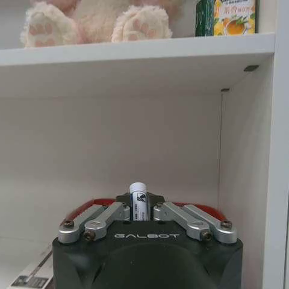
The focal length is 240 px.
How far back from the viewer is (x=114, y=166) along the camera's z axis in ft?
1.61

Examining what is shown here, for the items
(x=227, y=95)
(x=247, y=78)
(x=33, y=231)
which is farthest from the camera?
(x=33, y=231)

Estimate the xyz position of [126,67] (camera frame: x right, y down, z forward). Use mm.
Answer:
(-21, -87, 268)

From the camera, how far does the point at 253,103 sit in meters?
0.28

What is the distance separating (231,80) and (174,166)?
0.20m

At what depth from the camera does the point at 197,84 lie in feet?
1.20

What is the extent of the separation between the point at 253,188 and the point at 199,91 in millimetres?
207

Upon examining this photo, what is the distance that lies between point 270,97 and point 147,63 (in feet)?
0.41

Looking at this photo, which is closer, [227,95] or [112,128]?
[227,95]

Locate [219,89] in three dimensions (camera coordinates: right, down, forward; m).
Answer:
(0.123, -0.091, 0.401)

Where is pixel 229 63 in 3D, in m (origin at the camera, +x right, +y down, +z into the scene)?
(0.090, -0.085, 0.256)

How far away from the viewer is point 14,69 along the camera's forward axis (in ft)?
0.88

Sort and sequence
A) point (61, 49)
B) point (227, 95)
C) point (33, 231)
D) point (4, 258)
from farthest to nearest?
point (33, 231), point (4, 258), point (227, 95), point (61, 49)

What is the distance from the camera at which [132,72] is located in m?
0.29

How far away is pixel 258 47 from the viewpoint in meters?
0.22

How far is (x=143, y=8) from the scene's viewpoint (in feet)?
0.88

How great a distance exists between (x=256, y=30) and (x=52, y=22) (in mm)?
233

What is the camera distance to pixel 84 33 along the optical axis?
13.30 inches

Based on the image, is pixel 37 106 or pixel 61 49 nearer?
pixel 61 49

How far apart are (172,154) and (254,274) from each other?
0.26 meters

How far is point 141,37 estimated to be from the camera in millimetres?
273

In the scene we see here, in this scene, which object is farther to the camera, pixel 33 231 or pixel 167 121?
pixel 33 231

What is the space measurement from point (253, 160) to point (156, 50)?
0.526 ft
